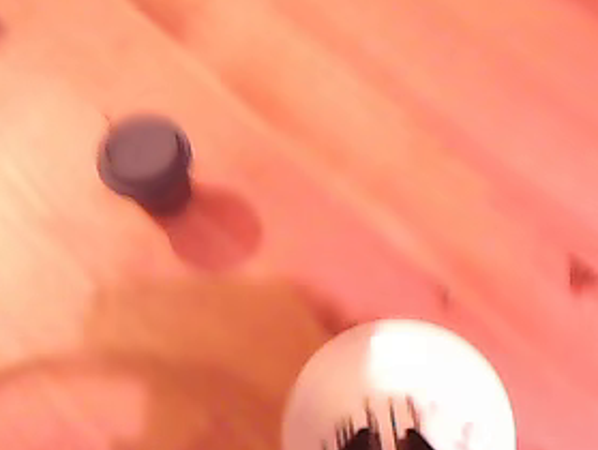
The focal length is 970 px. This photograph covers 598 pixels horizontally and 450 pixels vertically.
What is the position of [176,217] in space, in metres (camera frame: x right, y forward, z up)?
(-0.052, 0.421, 0.003)

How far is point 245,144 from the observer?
43.1 centimetres

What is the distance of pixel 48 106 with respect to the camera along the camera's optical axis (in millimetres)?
449

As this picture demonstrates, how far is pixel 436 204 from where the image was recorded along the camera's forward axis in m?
0.412

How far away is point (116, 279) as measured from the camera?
0.412 m

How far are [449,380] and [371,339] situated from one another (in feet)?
0.090

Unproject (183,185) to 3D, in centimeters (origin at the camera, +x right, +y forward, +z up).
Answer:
(-4.7, 40.0, 1.6)

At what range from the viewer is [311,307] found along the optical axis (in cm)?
39.9

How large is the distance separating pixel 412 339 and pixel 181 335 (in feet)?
0.415

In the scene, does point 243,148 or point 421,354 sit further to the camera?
point 243,148

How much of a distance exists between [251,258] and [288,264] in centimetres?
1.6

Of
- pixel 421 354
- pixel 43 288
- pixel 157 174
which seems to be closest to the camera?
pixel 421 354

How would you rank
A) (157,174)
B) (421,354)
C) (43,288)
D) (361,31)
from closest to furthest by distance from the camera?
(421,354)
(157,174)
(43,288)
(361,31)

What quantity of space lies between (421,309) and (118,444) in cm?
13.1

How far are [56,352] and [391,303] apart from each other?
13.7 centimetres

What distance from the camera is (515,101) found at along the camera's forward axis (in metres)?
0.427

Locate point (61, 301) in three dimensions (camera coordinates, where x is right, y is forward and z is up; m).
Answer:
(-0.098, 0.411, -0.032)

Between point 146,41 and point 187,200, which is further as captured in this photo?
point 146,41

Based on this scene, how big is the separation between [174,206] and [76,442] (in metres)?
0.103

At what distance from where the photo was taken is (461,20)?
0.446 metres

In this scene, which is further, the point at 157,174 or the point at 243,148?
the point at 243,148

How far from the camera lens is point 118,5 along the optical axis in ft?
1.531

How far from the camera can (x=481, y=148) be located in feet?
1.378
